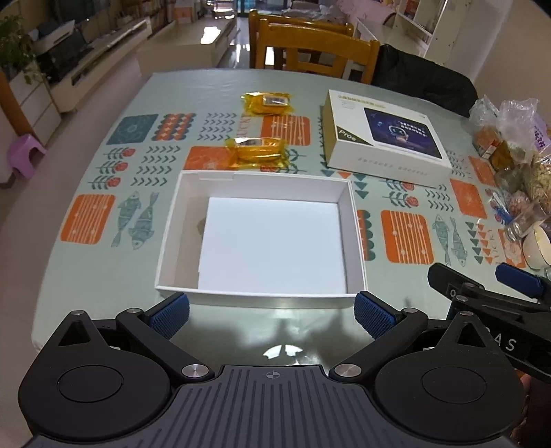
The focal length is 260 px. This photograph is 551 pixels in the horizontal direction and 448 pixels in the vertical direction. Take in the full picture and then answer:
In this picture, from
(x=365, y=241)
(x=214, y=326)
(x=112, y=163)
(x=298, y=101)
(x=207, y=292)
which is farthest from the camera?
(x=298, y=101)

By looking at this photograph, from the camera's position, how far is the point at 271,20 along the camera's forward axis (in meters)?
0.703

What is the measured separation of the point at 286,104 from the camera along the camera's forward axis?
1.623ft

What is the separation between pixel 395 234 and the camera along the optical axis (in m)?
0.405

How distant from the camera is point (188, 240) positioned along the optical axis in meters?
0.365

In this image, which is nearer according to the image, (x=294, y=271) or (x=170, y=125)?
(x=294, y=271)

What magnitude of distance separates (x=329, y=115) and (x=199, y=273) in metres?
0.373

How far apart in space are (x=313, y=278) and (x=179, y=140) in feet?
1.222

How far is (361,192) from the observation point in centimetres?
44.2

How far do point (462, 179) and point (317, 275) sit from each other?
471 mm

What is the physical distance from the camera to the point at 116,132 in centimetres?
47.9

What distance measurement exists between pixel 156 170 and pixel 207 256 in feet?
0.682

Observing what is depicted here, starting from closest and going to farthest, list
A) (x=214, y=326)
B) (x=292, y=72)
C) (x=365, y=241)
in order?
(x=214, y=326), (x=365, y=241), (x=292, y=72)

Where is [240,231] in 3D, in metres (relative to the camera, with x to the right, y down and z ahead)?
(-0.047, -0.006, 0.377)

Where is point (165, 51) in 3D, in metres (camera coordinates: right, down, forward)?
(-0.893, -1.538, 1.608)

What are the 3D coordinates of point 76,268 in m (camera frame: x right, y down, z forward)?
(-0.323, 0.054, 0.331)

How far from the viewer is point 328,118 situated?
0.470 m

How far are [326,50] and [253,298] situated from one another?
2.714 feet

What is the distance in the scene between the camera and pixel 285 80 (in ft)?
2.003

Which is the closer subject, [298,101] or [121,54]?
[298,101]

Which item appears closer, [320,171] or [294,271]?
[294,271]

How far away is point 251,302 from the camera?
31.2 centimetres

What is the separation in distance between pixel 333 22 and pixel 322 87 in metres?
2.130
